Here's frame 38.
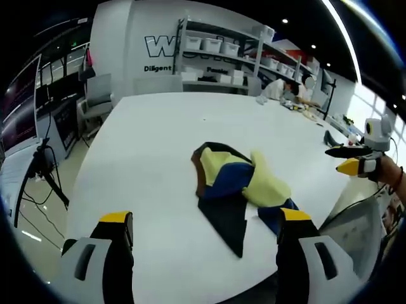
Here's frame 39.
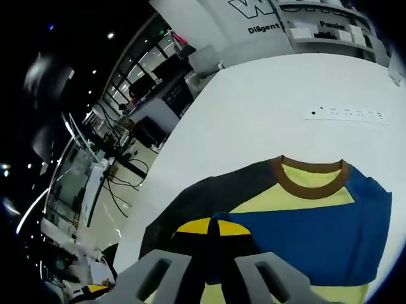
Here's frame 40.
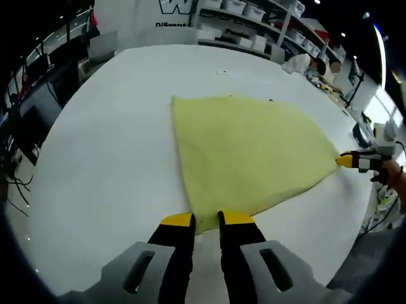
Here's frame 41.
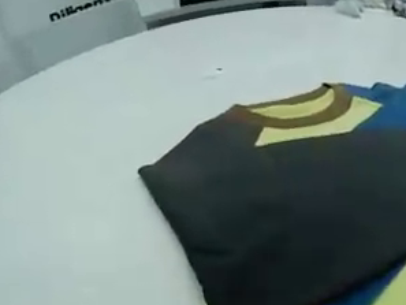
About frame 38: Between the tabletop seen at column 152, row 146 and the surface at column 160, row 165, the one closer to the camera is the surface at column 160, row 165.
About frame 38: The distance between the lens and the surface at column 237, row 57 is 192.5 cm.
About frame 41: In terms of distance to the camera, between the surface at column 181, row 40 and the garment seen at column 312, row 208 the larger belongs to the surface at column 181, row 40.
